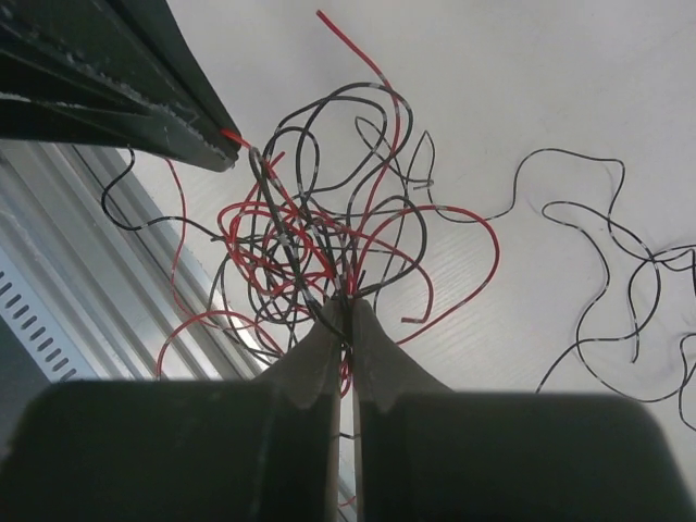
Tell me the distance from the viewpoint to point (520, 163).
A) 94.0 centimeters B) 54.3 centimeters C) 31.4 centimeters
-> C) 31.4 centimeters
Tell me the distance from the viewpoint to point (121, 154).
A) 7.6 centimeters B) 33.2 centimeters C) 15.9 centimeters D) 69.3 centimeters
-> B) 33.2 centimeters
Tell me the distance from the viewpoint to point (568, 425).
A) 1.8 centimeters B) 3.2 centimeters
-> B) 3.2 centimeters
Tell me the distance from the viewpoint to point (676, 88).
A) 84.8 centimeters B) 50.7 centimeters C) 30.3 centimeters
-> C) 30.3 centimeters
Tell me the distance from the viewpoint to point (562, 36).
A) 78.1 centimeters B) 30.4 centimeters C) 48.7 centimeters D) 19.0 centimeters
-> B) 30.4 centimeters
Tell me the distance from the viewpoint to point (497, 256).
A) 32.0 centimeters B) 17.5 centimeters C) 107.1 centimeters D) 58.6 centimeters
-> A) 32.0 centimeters
